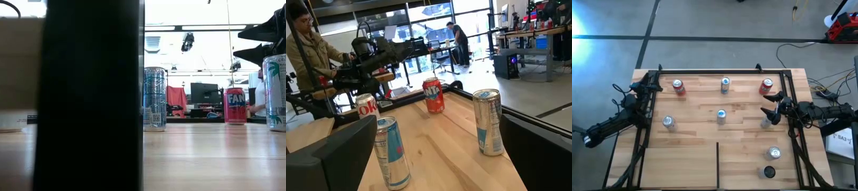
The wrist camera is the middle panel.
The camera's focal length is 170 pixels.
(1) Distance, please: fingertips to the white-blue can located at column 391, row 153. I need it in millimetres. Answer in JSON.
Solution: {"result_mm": 219}
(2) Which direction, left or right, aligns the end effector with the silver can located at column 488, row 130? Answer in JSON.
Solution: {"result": "right"}
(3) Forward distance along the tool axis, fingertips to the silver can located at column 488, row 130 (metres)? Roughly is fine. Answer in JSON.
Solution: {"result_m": 0.20}
